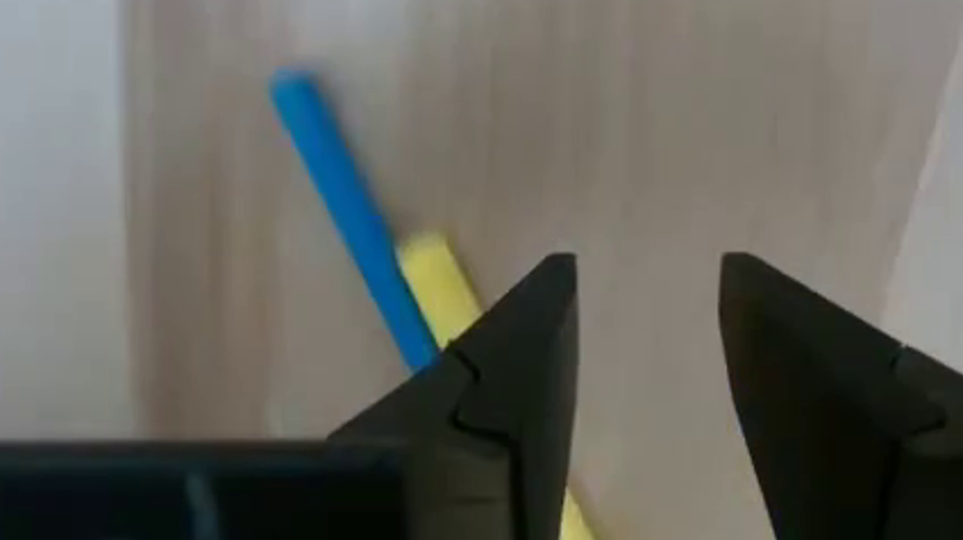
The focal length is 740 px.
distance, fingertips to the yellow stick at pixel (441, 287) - 4.1 centimetres
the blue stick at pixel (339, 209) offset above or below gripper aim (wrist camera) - 0.5 centimetres up
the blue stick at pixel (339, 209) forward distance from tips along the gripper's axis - 1.8 centimetres
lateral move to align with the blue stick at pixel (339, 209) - 5.2 centimetres left
